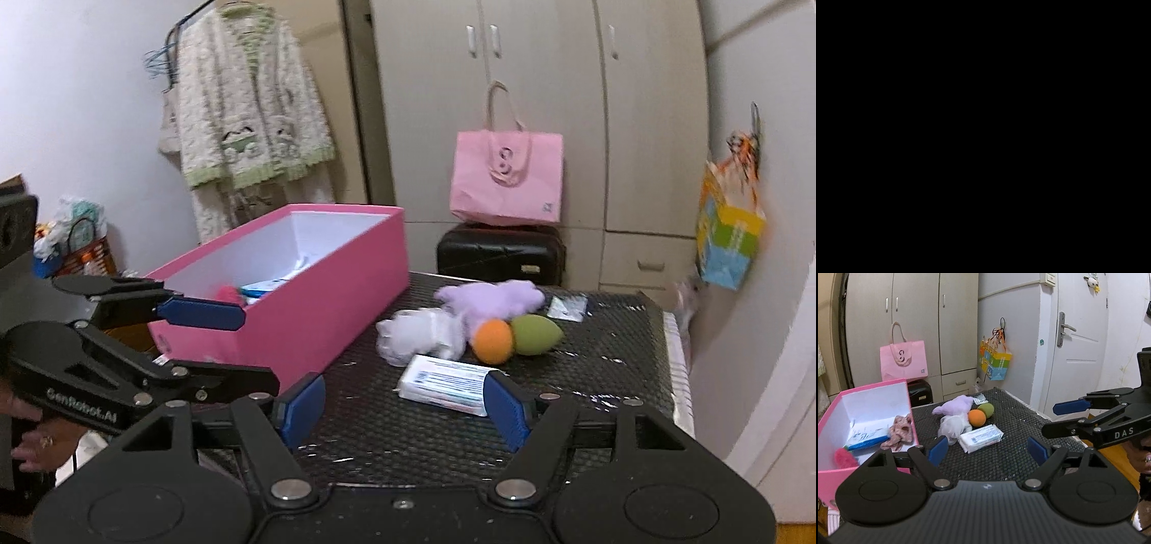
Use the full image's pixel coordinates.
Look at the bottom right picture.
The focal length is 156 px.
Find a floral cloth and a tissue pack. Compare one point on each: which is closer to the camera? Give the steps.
Floral cloth: pixel (900, 433), depth ≈ 27.3 cm
Tissue pack: pixel (981, 438), depth ≈ 31.5 cm
Compare the depths: 27.3 < 31.5
Closer to the camera: floral cloth
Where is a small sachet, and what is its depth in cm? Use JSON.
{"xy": [979, 399], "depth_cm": 49.7}
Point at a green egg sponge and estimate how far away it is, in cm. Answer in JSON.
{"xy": [986, 409], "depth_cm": 39.5}
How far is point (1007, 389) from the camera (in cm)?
110.6
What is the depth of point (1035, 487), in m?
0.06
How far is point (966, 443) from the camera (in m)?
0.30
